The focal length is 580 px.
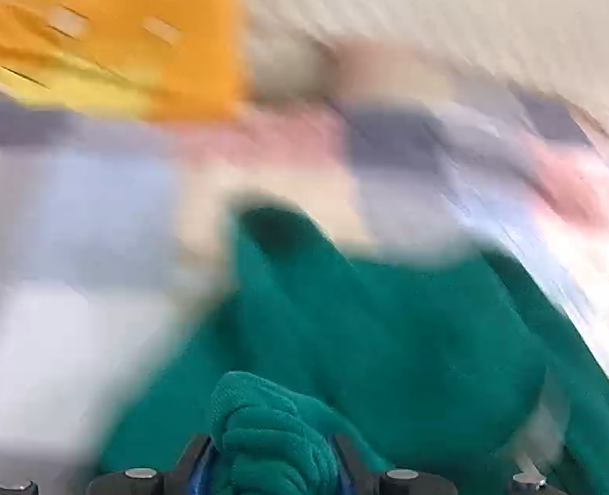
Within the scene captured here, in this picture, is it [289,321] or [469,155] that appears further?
[469,155]

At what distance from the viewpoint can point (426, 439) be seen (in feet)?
1.320

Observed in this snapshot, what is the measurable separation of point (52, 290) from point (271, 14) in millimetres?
743

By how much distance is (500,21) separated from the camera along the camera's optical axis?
1.108m

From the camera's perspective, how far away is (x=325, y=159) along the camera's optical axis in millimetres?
830

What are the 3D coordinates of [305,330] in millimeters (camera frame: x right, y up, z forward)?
(1, -71, 496)

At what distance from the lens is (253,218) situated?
0.578m

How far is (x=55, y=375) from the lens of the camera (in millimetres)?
431

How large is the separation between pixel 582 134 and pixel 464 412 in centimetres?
91.2

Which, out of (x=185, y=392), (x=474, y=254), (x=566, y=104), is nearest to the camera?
(x=185, y=392)

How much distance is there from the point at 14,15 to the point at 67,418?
786 millimetres

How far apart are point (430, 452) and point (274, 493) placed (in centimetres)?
31.4

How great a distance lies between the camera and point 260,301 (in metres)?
0.498

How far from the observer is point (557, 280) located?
77.1 centimetres

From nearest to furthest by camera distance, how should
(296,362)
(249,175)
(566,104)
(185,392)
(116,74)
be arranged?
(185,392)
(296,362)
(249,175)
(116,74)
(566,104)

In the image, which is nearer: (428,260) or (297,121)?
(428,260)

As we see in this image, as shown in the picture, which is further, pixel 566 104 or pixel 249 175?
pixel 566 104

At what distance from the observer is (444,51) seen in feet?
3.683

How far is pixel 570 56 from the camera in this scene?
1.158m

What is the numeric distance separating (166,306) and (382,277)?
8.42 inches

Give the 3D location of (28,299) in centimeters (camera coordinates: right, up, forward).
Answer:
(-25.7, -4.4, 49.7)

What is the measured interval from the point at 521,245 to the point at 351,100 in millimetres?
422

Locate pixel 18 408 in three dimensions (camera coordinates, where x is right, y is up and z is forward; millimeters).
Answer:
(-218, -119, 393)
